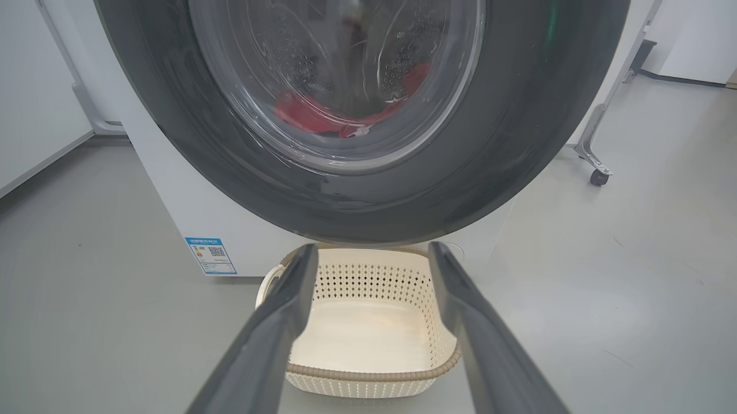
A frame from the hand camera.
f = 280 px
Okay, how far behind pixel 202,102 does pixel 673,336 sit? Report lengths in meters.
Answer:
0.21
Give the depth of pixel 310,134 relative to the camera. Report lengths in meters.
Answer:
0.40
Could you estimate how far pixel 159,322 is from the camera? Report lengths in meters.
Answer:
0.51
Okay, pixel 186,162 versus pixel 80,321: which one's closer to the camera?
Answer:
pixel 186,162
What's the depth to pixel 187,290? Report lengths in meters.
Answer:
0.56
